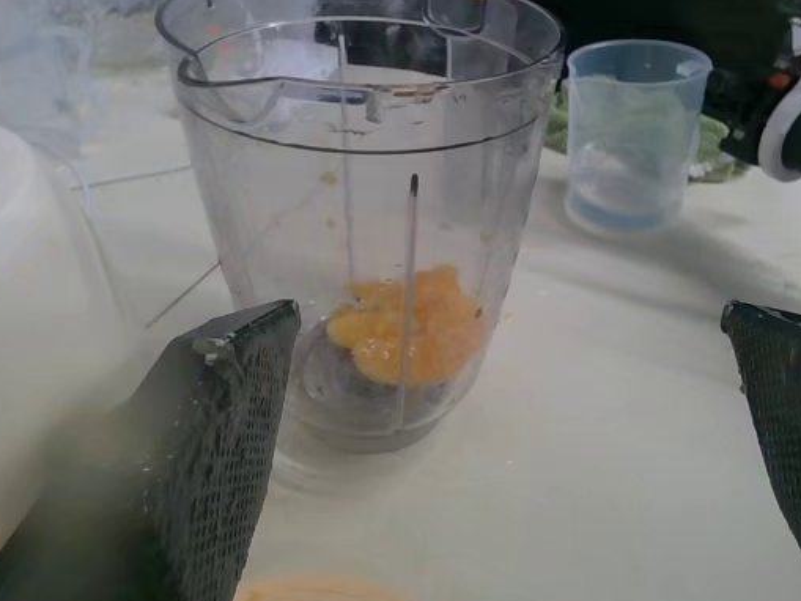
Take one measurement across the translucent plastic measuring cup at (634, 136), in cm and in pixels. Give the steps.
Real size ≈ 8.5 cm
Edges: (569, 136), (698, 137)
Size in the image = √((698 - 569)² + (137 - 136)²) = 129 px
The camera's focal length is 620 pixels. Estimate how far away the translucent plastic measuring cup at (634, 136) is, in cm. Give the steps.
Depth = focal length · real size / size in the image = 620 · 8.5 / 129 = 40.9 cm
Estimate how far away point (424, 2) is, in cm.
25.0
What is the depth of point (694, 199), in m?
0.485
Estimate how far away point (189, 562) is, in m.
0.060
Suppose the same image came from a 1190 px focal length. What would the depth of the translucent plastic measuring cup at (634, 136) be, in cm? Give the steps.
Depth = focal length · real size / size in the image = 1190 · 8.5 / 129 = 78.4 cm
